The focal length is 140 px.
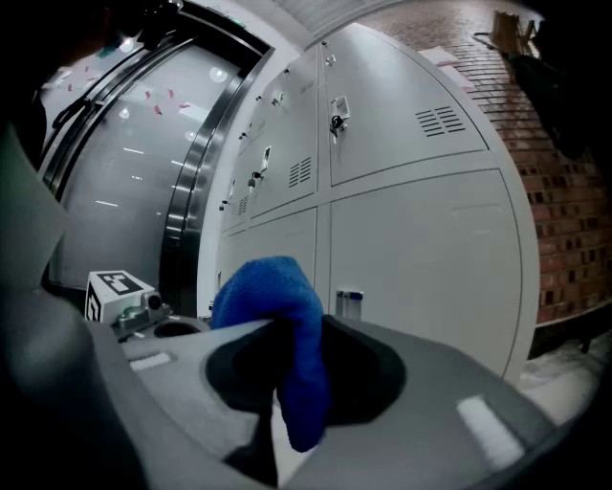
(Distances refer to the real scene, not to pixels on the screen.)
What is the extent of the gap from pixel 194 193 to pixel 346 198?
743 mm

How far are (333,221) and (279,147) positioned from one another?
343 mm

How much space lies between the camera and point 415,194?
158mm

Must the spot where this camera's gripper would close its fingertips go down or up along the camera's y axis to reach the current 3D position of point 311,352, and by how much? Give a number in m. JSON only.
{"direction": "down", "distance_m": 0.024}

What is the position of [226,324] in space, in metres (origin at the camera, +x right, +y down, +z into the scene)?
(-0.053, 0.053, 0.080)

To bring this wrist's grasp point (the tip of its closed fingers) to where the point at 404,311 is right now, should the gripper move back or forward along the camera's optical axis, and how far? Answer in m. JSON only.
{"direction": "forward", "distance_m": 0.041}

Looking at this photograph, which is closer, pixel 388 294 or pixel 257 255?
pixel 388 294

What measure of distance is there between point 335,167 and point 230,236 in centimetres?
46.9

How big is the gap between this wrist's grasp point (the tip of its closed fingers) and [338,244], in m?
0.14

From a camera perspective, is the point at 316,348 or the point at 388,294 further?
the point at 388,294

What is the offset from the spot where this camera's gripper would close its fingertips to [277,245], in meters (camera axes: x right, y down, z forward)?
(-0.060, -0.050, 0.218)

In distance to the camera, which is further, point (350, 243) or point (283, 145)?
point (283, 145)

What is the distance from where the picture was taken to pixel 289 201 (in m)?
0.32

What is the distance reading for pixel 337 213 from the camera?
23.4cm

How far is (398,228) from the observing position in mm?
169

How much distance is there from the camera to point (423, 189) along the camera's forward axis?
0.15 meters

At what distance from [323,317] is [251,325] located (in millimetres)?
50

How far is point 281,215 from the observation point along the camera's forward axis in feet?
1.09

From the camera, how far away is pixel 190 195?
1.932 feet

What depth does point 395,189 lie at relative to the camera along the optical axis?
0.578 ft

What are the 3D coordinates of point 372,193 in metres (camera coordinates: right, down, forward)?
(0.098, -0.075, 0.199)

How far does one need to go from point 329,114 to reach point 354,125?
0.11 m

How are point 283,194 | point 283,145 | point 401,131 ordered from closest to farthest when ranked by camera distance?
point 401,131 < point 283,194 < point 283,145

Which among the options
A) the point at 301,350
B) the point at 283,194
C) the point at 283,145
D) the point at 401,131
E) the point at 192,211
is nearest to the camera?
the point at 301,350

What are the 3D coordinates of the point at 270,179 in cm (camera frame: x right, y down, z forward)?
(-11.0, -19.4, 40.4)

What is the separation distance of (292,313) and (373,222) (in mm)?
165

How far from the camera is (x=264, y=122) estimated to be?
1.861 feet
